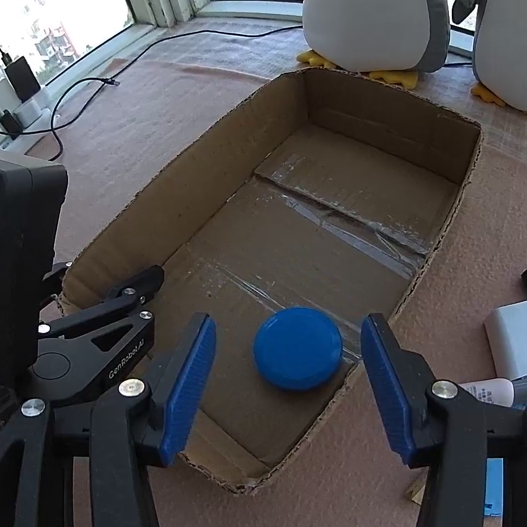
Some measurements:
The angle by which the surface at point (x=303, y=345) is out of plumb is 85°.
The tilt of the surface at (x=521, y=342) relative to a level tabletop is 1°.
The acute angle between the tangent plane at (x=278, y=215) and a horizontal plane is 1°.
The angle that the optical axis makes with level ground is 58°.
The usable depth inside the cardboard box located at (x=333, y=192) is 5.6 cm.
